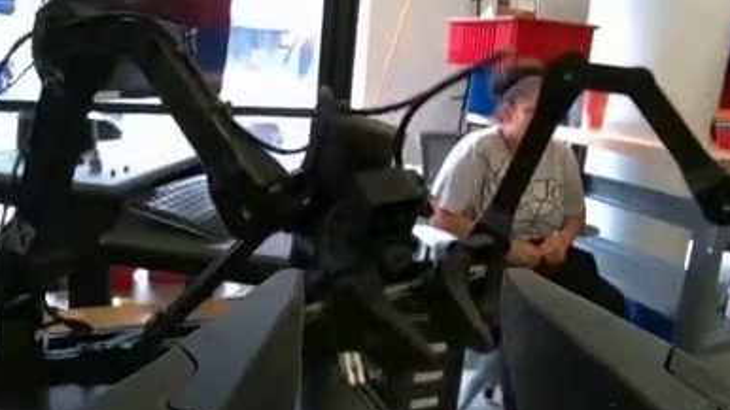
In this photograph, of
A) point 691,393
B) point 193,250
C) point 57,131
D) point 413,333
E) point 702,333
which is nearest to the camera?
point 691,393

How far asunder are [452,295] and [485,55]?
2490 mm

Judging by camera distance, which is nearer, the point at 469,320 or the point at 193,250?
the point at 469,320

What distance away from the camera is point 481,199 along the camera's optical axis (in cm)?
181.3

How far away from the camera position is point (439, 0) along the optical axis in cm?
337.1

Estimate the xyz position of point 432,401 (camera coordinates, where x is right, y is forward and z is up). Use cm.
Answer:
(9.5, 89.8, -28.4)

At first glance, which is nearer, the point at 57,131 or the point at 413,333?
the point at 413,333

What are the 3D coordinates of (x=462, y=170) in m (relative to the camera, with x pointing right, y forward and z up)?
(0.282, 1.820, 0.100)

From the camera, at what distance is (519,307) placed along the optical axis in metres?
0.094

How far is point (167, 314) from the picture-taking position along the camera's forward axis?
725 mm

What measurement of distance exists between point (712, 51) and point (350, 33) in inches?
115.41

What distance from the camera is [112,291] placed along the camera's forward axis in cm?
101.5

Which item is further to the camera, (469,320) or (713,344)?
(713,344)

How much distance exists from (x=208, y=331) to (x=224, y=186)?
1.531 feet

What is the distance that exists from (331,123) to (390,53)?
2.981 meters

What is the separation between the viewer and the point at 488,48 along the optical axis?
2.755m

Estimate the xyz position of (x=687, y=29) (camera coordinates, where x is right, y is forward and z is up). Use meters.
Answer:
(1.545, 3.008, 0.847)

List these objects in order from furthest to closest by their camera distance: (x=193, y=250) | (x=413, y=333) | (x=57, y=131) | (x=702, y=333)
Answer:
(x=702, y=333) > (x=193, y=250) > (x=57, y=131) > (x=413, y=333)

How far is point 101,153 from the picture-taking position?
112.3 centimetres

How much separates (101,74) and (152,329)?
311 millimetres

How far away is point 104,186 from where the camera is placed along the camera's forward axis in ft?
3.141

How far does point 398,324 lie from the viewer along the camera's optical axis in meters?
0.419

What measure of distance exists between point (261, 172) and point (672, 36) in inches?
121.20
